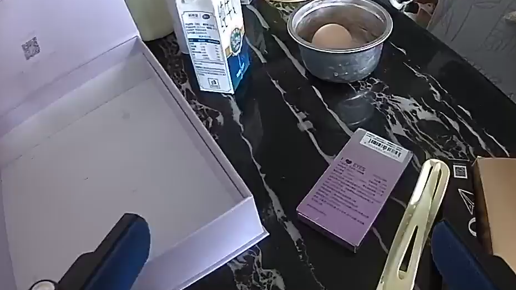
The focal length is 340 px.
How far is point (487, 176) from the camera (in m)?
0.208
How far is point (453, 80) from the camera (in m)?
0.327
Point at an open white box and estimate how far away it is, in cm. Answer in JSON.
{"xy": [111, 163], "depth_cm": 27.7}
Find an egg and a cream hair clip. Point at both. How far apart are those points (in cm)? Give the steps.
Egg: pixel (338, 37), depth ≈ 32.4 cm
Cream hair clip: pixel (410, 237), depth ≈ 20.4 cm
Difference in the image plane ≈ 16.0 cm
Depth difference = 32.4 − 20.4 = 12.0 cm
Total distance = √(difference in the image plane² + depth difference²) = √(16.0² + 12.0²) = 20.0 cm
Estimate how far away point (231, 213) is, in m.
0.187
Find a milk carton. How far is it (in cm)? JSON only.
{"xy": [214, 31], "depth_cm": 27.6}
